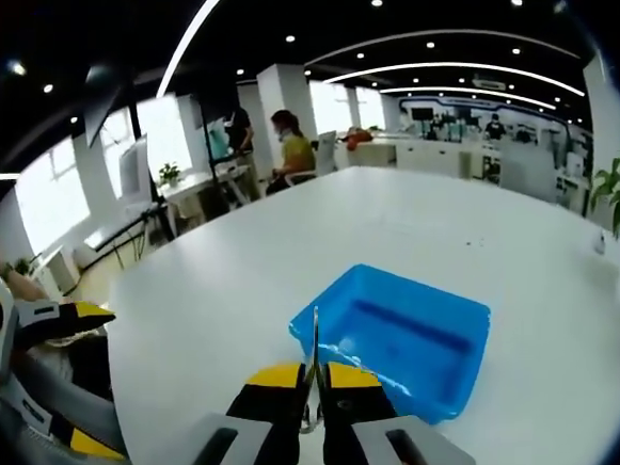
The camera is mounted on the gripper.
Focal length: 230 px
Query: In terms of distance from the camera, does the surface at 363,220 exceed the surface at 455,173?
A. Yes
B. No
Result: B.
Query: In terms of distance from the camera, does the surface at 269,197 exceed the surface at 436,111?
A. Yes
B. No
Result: B.
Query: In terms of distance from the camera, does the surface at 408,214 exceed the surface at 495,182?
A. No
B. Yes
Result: A.
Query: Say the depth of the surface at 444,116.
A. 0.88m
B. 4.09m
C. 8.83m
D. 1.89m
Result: B.
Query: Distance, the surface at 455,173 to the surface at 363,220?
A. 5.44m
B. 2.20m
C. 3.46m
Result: B.
